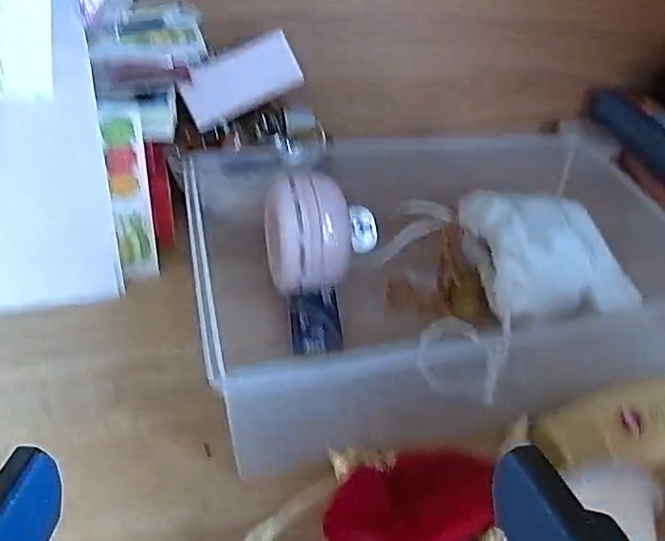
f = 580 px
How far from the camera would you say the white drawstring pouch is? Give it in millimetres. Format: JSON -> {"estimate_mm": 288}
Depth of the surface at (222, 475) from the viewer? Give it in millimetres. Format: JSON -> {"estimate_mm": 237}
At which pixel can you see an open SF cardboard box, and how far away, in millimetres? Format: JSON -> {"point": null, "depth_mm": null}
